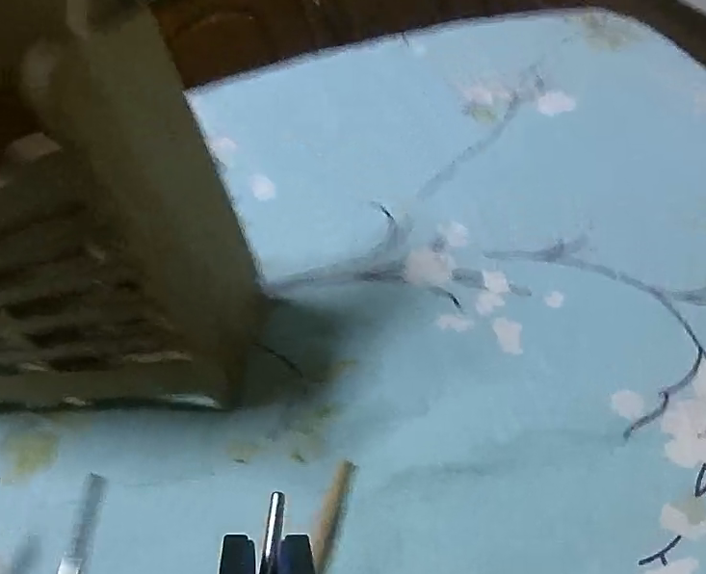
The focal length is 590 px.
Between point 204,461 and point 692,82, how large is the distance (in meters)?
0.37

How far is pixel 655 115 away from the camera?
304 millimetres

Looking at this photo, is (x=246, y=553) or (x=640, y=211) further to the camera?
(x=640, y=211)

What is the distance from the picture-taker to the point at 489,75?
0.38 m

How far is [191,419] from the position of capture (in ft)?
0.70

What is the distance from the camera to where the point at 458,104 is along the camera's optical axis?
35.3 cm

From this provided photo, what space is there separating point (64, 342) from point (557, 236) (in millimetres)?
201

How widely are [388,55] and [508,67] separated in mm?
103

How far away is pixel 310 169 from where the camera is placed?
331mm

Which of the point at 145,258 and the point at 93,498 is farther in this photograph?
the point at 93,498

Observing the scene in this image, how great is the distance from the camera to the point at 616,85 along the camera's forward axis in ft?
1.11

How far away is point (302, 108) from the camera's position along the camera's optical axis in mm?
400

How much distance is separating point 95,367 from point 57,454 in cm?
4.5

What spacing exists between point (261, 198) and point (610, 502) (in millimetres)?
236

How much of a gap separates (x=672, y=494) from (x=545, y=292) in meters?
0.09

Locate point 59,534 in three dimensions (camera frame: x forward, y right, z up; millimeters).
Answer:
(183, -106, -88)

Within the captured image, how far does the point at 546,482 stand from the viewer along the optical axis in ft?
0.53

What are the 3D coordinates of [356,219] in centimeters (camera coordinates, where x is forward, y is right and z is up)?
(28.4, 0.2, 3.3)

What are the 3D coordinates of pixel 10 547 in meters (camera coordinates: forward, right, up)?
(0.182, -0.130, -0.096)

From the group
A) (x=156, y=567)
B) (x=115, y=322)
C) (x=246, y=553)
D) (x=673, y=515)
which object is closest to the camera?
(x=246, y=553)

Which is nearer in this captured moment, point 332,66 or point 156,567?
point 156,567

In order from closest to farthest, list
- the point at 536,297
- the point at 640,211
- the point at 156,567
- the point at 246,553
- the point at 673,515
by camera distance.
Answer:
the point at 246,553
the point at 673,515
the point at 156,567
the point at 536,297
the point at 640,211

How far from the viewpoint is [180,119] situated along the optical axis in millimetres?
192
